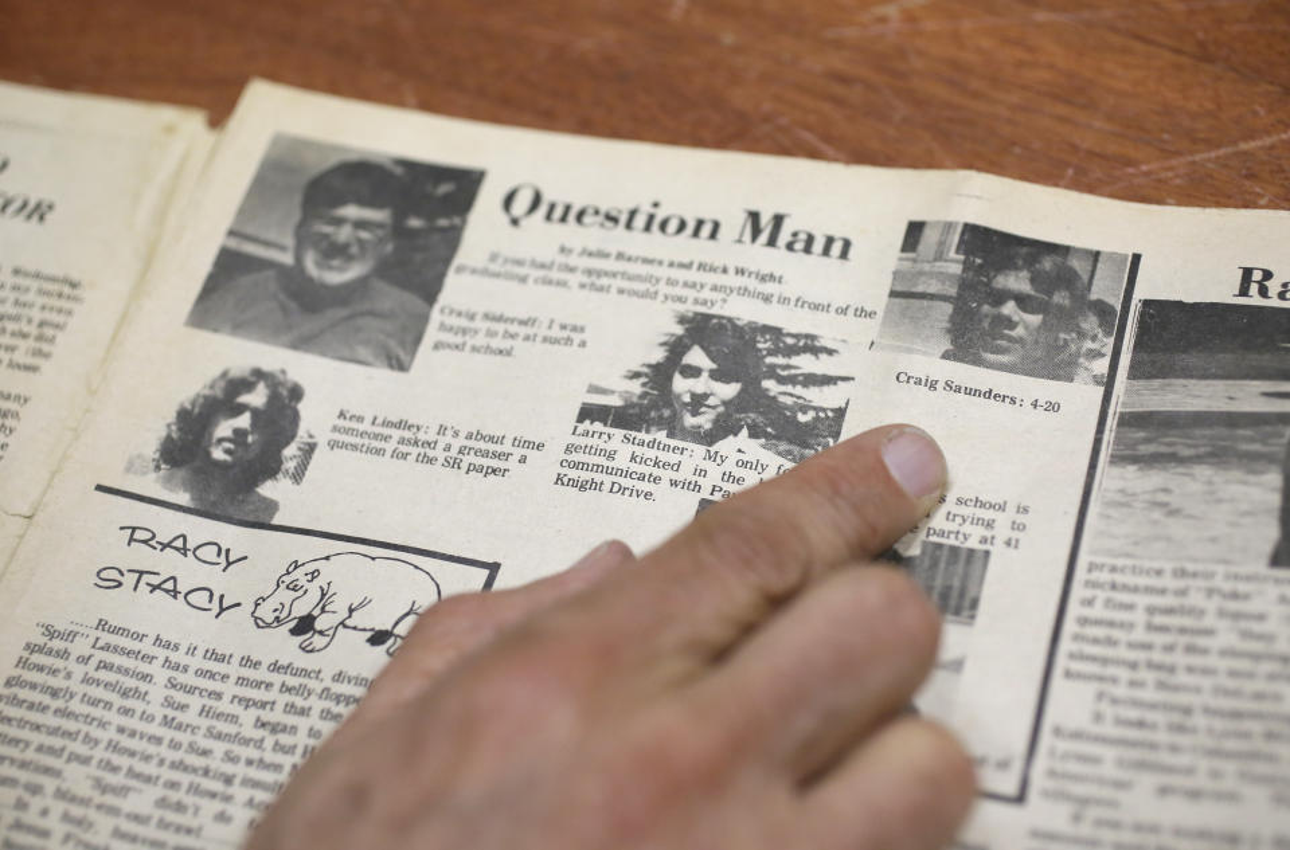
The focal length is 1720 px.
- Guess how far the cartoon hippo drawing at pixel (x=348, y=599) is from the lens. Use centimeters. Roughly is fine.
- 34cm.
- Looking at this photo, what's the depth of the surface at (x=337, y=466) in centimeters? Roughly is fine.
- 35cm.
- Range to the surface at (x=586, y=267) in centimeters? Roughly is fine.
- 37cm.
- What distance is the surface at (x=516, y=69) from the camera at in centimeters? Roughly is fine.
- 41cm.
- What's the distance to the surface at (x=1040, y=130) from the camera position in centimeters? Roughly is fine.
- 37cm.
- Give an estimate of the distance between the surface at (x=516, y=69) and the cartoon hippo drawing at pixel (x=348, y=599). Use centimeters. Roughly is fine.
- 14cm.
